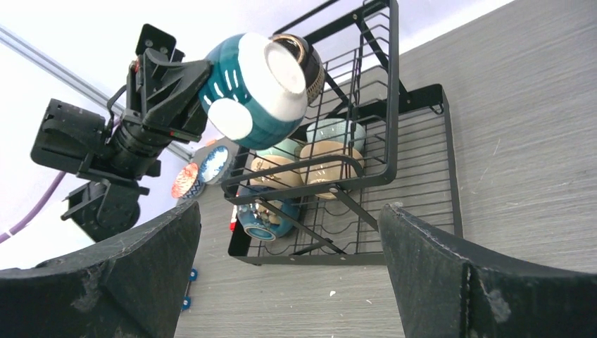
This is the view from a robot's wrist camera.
I'd like the distance from the camera to point (212,312). A rough figure will do. Spell it out.
=> sixty-three centimetres
Estimate the camera's range to point (457,317). A rough figure will do. Spell it out.
=> eight centimetres
Estimate how far point (211,311) lies from point (364,291) in the physical scene. A rough figure will do. Spell it out.
=> thirty-five centimetres
Can you estimate how far point (212,312) is from point (396,128)? A rough figure will do. Spell it out.
=> fifty-five centimetres
